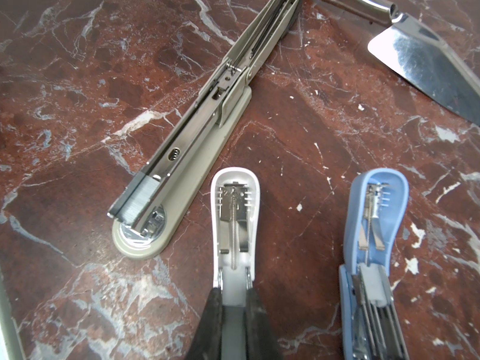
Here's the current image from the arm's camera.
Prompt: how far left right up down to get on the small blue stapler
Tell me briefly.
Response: I'd say 3 inches right and 1 inch down.

